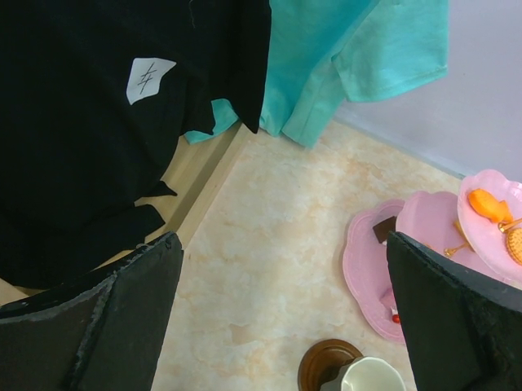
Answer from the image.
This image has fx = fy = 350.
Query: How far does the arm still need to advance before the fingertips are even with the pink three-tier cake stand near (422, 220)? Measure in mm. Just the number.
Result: 235
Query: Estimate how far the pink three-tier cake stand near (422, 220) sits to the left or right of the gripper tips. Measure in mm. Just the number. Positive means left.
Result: -210
